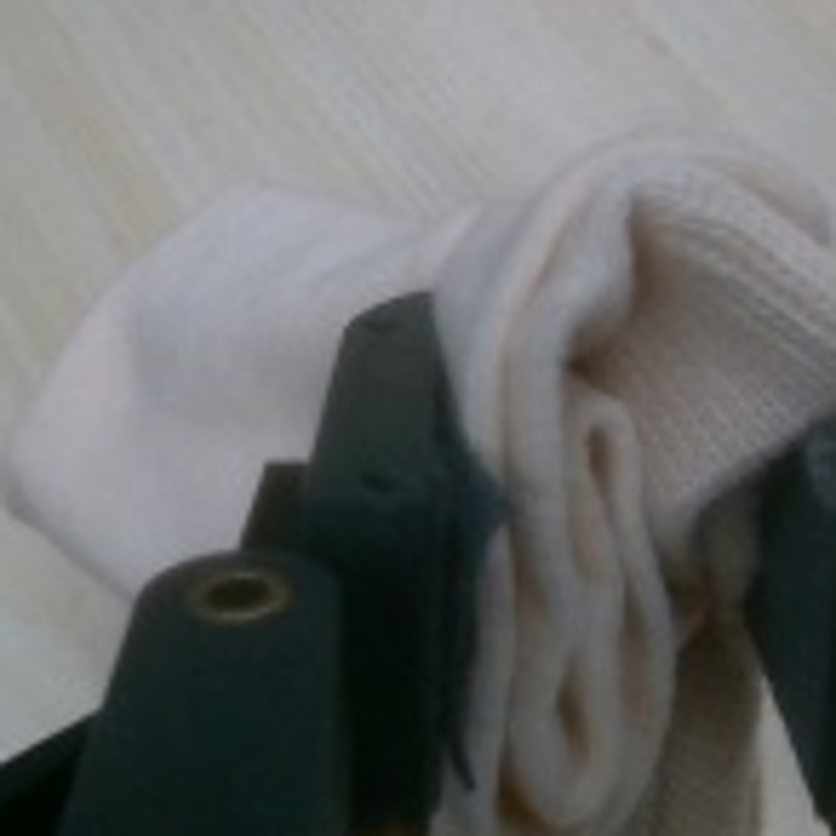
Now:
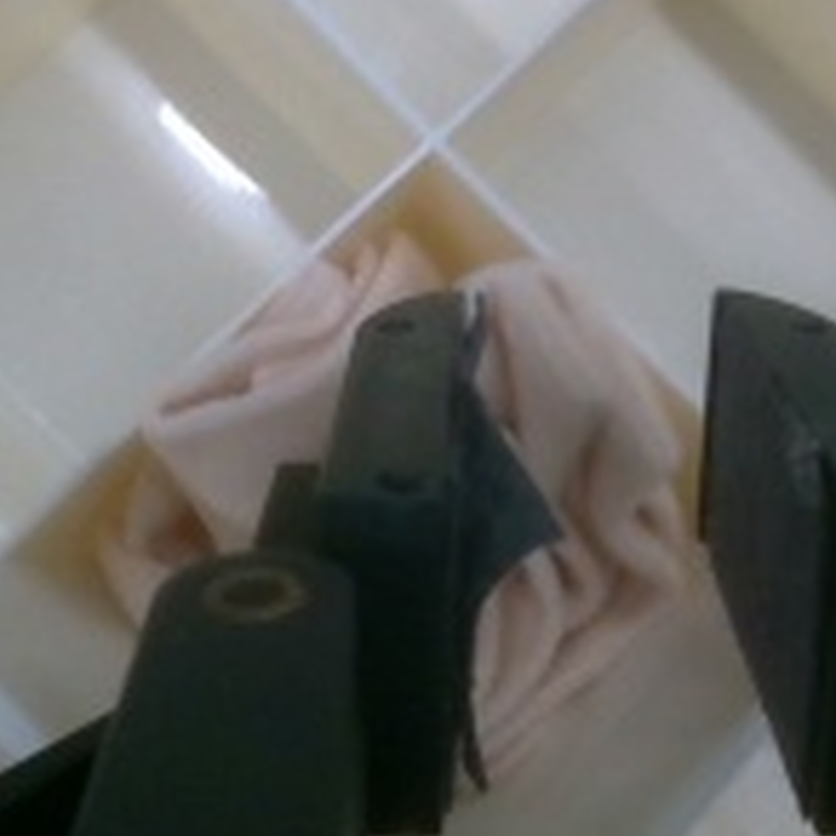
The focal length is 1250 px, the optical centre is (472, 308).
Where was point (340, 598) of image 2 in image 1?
on the gripper
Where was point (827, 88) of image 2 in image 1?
out of view
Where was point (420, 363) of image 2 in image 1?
on the gripper
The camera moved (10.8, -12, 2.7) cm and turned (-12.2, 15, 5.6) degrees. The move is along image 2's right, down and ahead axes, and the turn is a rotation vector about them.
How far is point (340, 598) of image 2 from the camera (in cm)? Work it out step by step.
Same point in image 1: it moves with the camera, so can't triangulate
Depth by eye ≈ 6.9 cm
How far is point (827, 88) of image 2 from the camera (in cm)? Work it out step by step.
Same point in image 1: out of view, so can't triangulate
Depth by eye ≈ 19.1 cm
